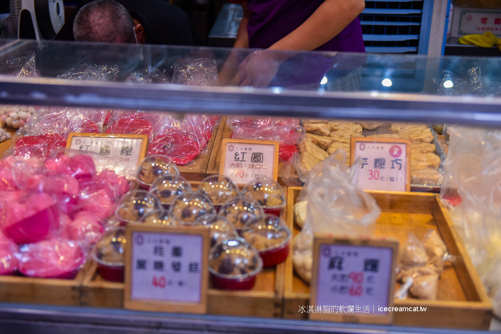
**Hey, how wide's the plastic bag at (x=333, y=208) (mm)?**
around 131 millimeters

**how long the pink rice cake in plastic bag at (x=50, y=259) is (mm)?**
around 102 millimeters

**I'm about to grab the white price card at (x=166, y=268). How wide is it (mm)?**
around 127 millimeters

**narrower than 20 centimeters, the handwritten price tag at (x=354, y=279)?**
yes

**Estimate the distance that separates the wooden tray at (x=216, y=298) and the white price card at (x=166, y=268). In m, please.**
around 0.09 meters

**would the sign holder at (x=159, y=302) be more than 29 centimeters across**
no

